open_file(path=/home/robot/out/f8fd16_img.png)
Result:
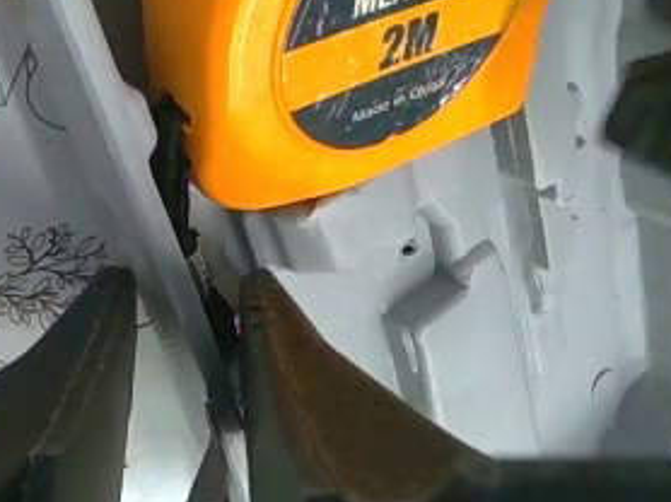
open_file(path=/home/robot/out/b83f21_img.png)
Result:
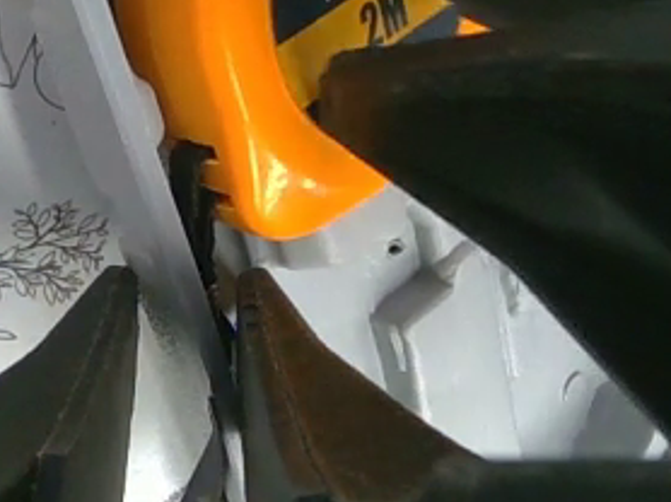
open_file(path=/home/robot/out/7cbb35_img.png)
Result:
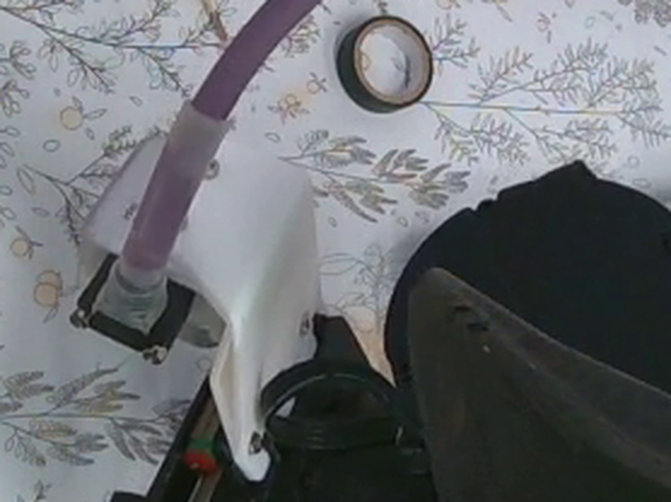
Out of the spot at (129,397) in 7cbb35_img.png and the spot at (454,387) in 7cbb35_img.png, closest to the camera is the spot at (454,387) in 7cbb35_img.png.
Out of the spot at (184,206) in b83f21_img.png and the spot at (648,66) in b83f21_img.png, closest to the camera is the spot at (648,66) in b83f21_img.png.
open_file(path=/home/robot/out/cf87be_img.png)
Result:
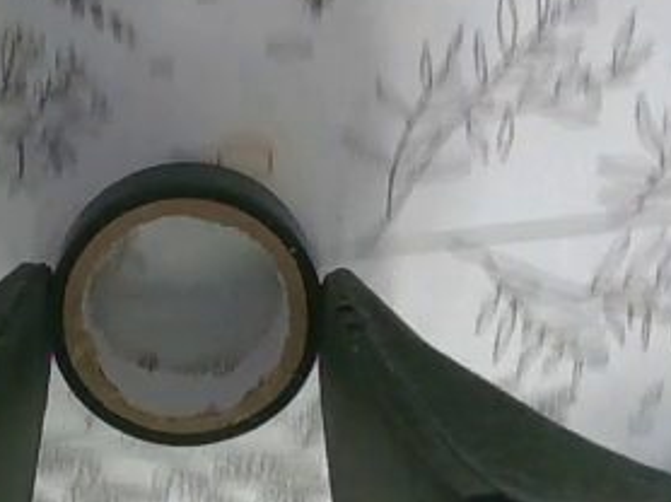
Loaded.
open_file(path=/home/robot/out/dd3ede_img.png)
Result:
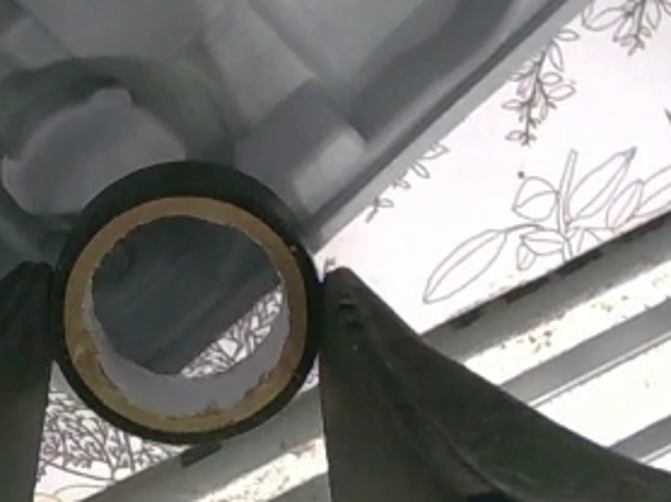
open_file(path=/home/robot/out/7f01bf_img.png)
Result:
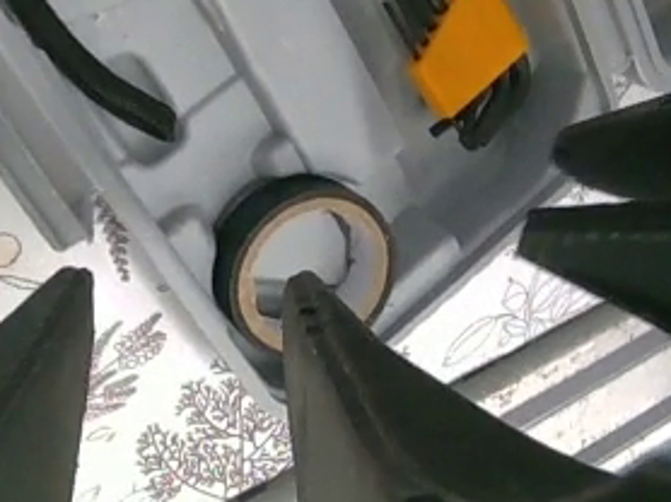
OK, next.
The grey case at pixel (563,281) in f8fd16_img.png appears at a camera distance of 8.2 in.
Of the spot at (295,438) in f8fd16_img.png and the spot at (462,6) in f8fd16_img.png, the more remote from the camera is the spot at (462,6) in f8fd16_img.png.
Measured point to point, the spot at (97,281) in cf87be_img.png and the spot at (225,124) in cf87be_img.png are 1.3 in apart.
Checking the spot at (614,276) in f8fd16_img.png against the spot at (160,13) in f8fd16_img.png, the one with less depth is the spot at (160,13) in f8fd16_img.png.
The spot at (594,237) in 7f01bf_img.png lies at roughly 7.0 in from the camera.
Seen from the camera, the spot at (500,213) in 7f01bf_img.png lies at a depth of 9.8 in.
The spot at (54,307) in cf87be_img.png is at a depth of 5.4 in.
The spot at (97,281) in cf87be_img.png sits 5.9 in from the camera.
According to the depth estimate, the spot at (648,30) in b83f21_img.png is 3.1 in from the camera.
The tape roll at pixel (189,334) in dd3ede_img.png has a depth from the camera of 6.3 in.
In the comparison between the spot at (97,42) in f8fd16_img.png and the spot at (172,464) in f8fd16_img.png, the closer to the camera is the spot at (97,42) in f8fd16_img.png.
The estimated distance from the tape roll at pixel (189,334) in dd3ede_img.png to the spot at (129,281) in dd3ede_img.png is 0.7 in.
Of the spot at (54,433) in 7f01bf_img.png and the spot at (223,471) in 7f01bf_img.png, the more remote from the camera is the spot at (223,471) in 7f01bf_img.png.
